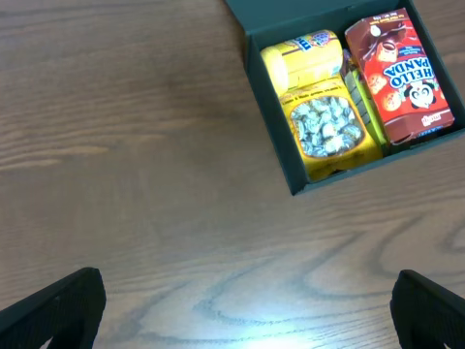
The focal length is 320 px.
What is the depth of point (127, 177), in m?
0.393
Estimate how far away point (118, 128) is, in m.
0.405
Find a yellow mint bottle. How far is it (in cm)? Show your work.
Location: (302, 59)
Edge pixels: (269, 73), (341, 46)
Apparent size = √((341 - 269)² + (73 - 46)²) = 77 px
Physical size ≈ 9.0 cm
Depth = focal length × physical size / apparent size = 320 × 9.0 / 77 = 37.4 cm
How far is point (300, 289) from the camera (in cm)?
37.5
